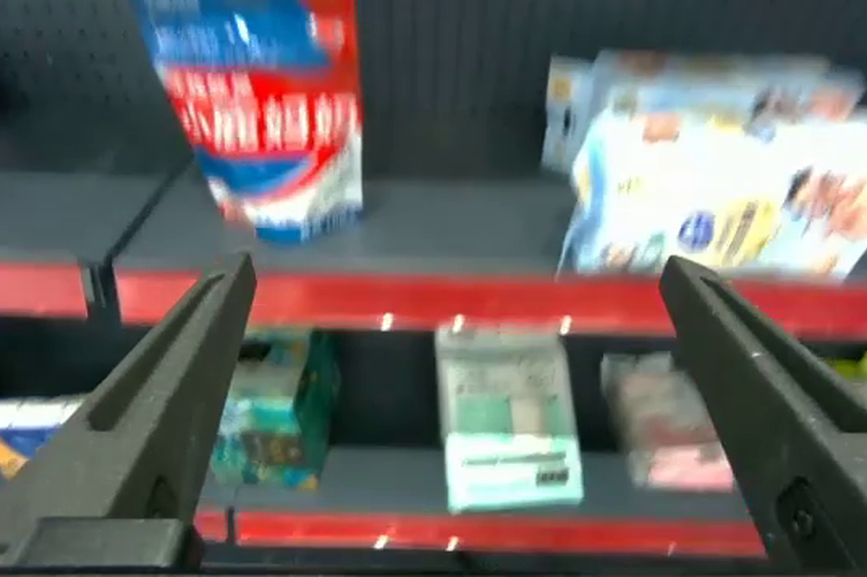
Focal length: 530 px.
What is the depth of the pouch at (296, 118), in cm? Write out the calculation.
Real size ≈ 13.2 cm
Endpoints: (178, 118), (361, 118)
Size in pixels = 361 - 178 = 183 px
Distance from the camera = focal length · real size / size in pixels = 530 · 13.2 / 183 = 38.2 cm
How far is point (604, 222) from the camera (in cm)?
37.4
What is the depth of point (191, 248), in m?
0.416
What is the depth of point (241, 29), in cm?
33.9
